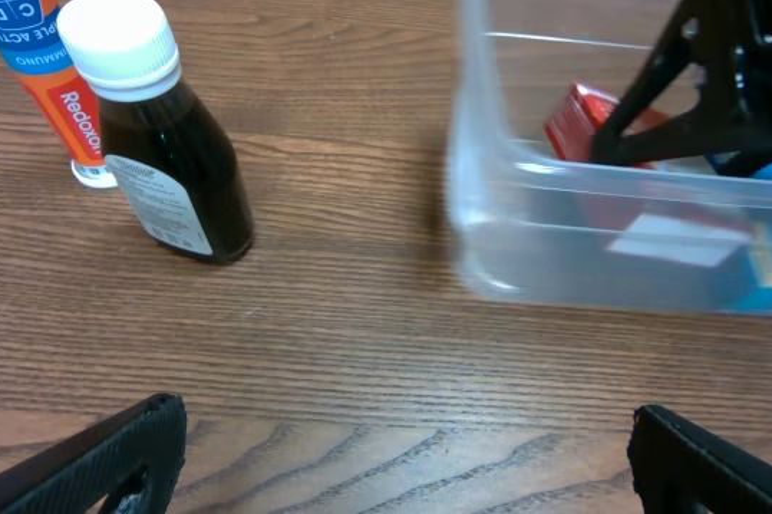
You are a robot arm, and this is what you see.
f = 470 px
### Compute the displacement from the fingertips to the bottle at (167, 148) in the end-effector frame. Measure in m.
Left 0.084 m, then up 0.035 m, then forward 0.092 m

### In the approach direction, what's the distance between the fingertips and the white cap at (115, 32), in m?
0.080 m

### As viewed from the wrist camera, by how much is the white cap at (115, 32) above or below the gripper's line, in m?
Up 0.072 m

### Figure out whether the white cap at (115, 32) lies left or right of the hand.
Left

